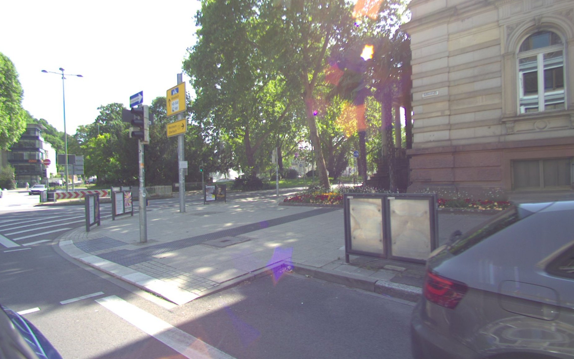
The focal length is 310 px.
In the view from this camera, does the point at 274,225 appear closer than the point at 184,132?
Yes

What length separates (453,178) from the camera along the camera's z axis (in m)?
10.9

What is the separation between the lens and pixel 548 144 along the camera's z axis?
30.5 feet

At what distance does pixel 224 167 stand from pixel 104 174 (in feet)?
95.8

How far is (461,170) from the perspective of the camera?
10827 millimetres

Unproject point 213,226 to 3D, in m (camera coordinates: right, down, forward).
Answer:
(-2.25, 1.39, 9.45)

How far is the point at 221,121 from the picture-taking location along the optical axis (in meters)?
31.1

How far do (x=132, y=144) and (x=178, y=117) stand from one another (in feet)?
86.7

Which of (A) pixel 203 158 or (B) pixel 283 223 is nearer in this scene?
(B) pixel 283 223

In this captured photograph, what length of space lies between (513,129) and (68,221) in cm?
1671

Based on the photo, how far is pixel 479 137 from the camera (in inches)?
413

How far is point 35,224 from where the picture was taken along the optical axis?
39.1 ft

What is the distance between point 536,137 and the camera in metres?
9.53

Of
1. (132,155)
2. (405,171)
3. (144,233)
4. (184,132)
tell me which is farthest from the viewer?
(132,155)

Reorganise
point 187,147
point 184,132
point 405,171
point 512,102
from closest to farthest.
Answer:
point 512,102 → point 184,132 → point 405,171 → point 187,147

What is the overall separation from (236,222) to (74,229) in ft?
19.3

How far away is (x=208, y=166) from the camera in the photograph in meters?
39.2

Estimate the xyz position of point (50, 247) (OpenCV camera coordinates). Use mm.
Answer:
(-5860, 1641, 7618)

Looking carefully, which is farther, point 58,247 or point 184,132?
point 184,132

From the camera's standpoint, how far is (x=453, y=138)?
11050mm

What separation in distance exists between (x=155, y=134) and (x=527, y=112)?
115ft

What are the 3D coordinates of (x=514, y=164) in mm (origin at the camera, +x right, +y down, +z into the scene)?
(7097, -450, 9944)

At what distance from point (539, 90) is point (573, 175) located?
8.67 ft
